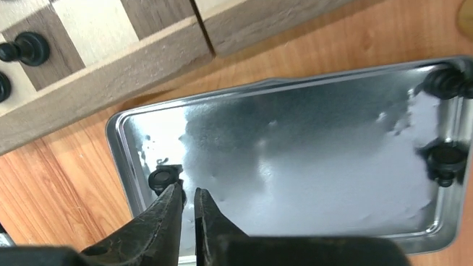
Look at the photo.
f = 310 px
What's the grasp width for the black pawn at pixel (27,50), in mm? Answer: I'd estimate 14 mm.
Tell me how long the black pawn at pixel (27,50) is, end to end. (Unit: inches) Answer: I'd put the black pawn at pixel (27,50) at 0.8 in.
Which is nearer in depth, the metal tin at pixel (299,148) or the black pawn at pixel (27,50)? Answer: Should be the black pawn.
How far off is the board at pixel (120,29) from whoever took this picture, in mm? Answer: Looks like 140 mm.
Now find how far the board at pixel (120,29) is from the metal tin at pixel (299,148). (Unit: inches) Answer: roughly 4.5 in
